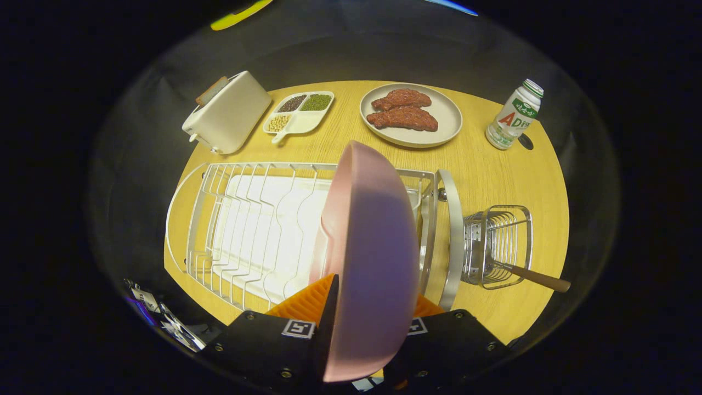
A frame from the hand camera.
Question: What distance separates pixel (386,104) from the camera?
[A] 0.63 m
[B] 0.31 m
Answer: B

Question: Am I right that pixel (440,167) is closer to the camera than pixel (335,134), or not?
[A] No
[B] Yes
Answer: B

Question: As seen in the photo, which lies farther from the camera: pixel (427,310) or pixel (316,109)?
[A] pixel (427,310)
[B] pixel (316,109)
Answer: B

